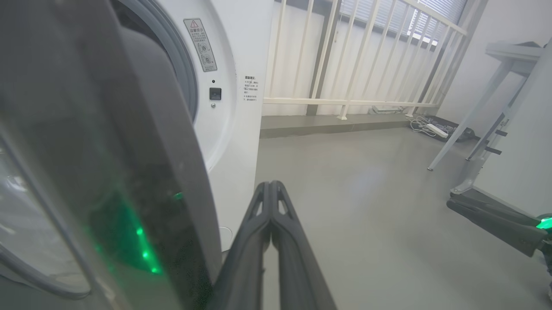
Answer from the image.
Let me know the depth of the spot at pixel (345, 47). Report lengths in inches. Answer in JSON.
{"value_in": 57.5}
Let me know the depth of the spot at pixel (335, 227). Report lengths in inches. Answer in JSON.
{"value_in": 30.3}
Let me know the depth of the spot at pixel (359, 180). Report lengths in inches. Answer in JSON.
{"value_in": 42.4}
Let me know the depth of the spot at pixel (299, 141). Report lengths in inches. Answer in JSON.
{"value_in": 56.1}
Let me know the depth of the spot at pixel (309, 162). Report lengths in inches. Answer in JSON.
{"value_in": 46.7}
Let me know the depth of the spot at pixel (413, 74). Report lengths in inches. Answer in JSON.
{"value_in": 75.1}
In this picture, how far from the camera is the spot at pixel (237, 36)? Report lengths in inches. Answer in JSON.
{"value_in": 13.7}
Determine the distance from the spot at pixel (359, 180) to the spot at pixel (309, 162). Report lengths in inches. Answer in JSON.
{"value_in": 10.7}
